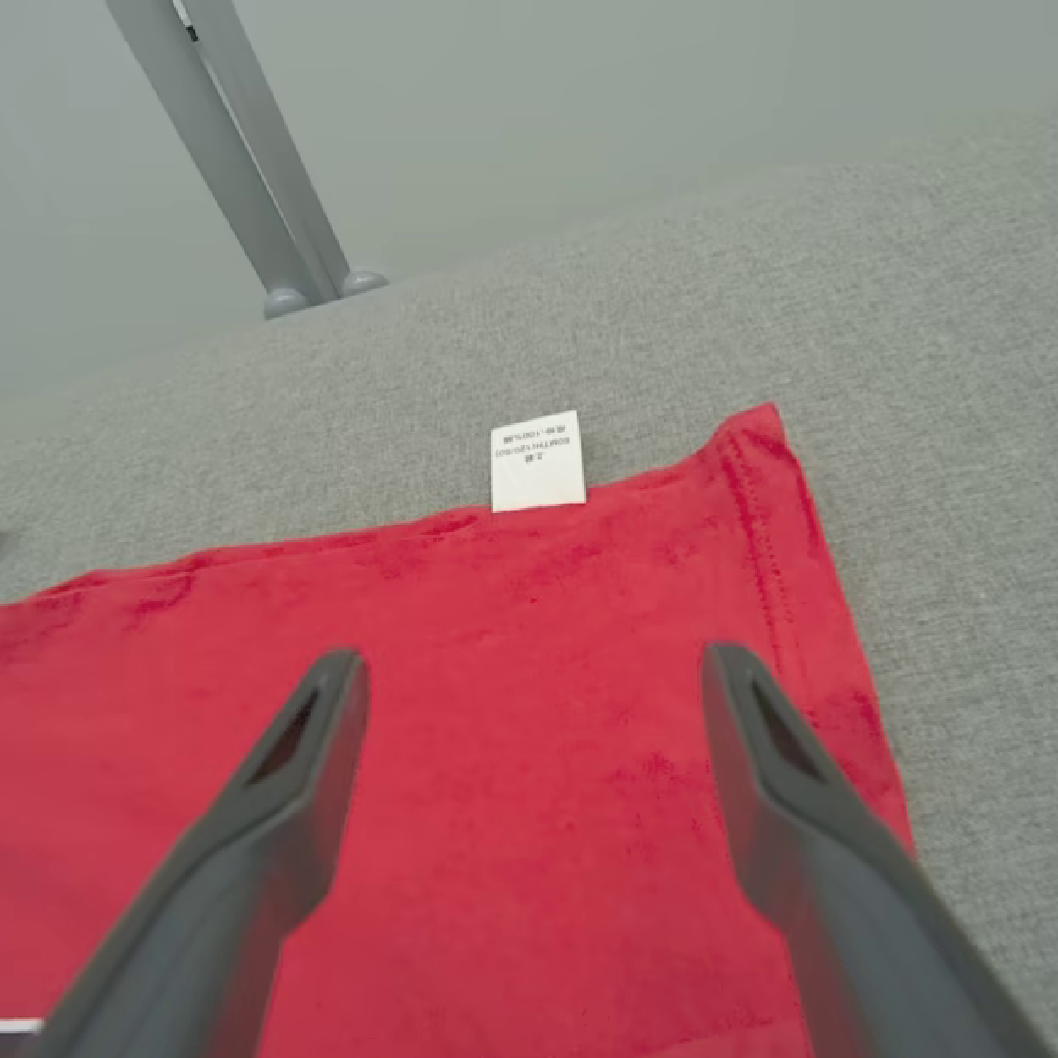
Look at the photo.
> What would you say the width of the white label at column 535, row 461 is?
26 millimeters
